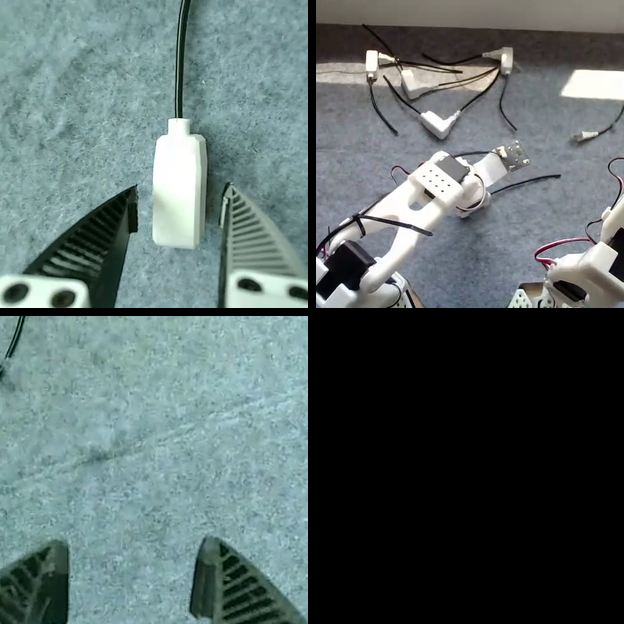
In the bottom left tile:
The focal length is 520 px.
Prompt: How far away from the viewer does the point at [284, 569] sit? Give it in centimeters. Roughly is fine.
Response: 33 centimeters.

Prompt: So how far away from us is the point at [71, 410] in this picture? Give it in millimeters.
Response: 313 millimeters.

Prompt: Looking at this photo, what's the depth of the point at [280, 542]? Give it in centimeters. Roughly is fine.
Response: 33 centimeters.

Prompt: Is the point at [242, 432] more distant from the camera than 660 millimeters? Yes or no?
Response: No.

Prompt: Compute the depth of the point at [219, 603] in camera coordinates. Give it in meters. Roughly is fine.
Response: 0.11 meters.

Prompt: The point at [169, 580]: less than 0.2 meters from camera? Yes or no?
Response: No.

